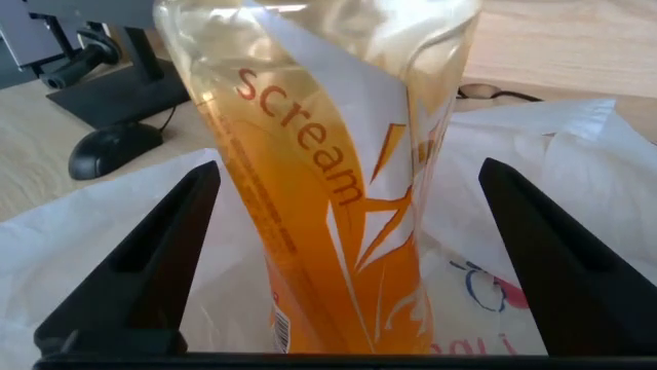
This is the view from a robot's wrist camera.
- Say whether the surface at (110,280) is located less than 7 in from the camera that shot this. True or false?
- true
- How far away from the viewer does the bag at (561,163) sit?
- 169 mm
